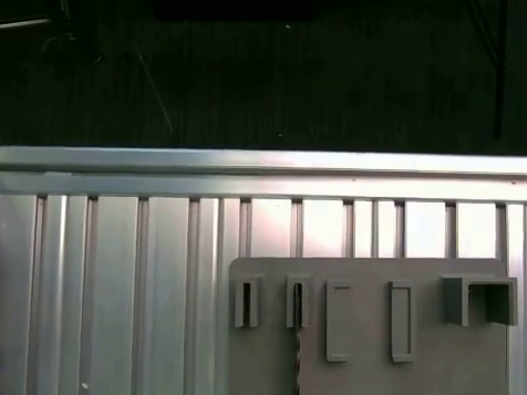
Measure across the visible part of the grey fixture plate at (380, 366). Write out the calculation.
Real size ≈ 20.6 cm
Opposite edges: (229, 386), (506, 386)
Size in pixels = 506 - 229 = 277 px
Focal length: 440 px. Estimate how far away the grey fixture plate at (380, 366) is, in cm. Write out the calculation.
Depth = focal length × real size / size in pixels = 440 × 20.6 / 277 = 32.7 cm
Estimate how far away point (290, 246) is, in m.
0.338
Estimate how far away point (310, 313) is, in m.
0.326
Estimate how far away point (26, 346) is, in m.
0.330
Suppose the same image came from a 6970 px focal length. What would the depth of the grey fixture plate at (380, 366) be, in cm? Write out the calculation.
Depth = focal length × real size / size in pixels = 6970 × 20.6 / 277 = 518.3 cm
